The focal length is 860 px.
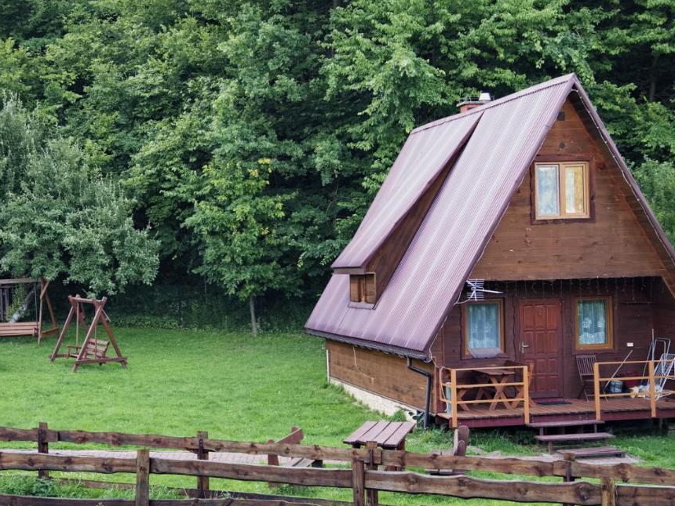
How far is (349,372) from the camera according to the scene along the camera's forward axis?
22.5 metres

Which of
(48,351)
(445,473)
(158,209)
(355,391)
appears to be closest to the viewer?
(445,473)

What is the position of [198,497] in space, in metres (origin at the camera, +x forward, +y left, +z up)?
(10.97, 1.78, -3.13)

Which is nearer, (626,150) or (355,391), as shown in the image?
(355,391)

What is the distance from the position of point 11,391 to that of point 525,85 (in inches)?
815

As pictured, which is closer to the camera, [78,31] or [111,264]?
[111,264]

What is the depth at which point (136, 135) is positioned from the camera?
38.4 meters

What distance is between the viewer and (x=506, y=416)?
17.0 m

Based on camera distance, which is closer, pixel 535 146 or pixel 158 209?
pixel 535 146

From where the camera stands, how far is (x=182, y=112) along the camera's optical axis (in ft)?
124

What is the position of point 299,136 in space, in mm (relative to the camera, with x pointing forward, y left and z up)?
(36201, 1597, 4894)

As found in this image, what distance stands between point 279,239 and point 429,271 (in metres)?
15.1

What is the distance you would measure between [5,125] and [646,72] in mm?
25894

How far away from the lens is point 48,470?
1103 cm

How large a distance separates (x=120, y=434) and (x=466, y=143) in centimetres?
1249

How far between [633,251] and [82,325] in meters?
22.9

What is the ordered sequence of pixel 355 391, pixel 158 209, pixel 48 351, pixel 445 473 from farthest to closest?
1. pixel 158 209
2. pixel 48 351
3. pixel 355 391
4. pixel 445 473

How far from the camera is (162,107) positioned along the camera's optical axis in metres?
39.3

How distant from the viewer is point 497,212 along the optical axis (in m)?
17.4

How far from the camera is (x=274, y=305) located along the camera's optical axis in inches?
1444

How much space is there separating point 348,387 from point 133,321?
16.6 metres

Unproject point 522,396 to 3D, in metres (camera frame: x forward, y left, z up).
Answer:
(17.74, -3.81, -2.96)

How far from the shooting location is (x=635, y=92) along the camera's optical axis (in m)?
36.2
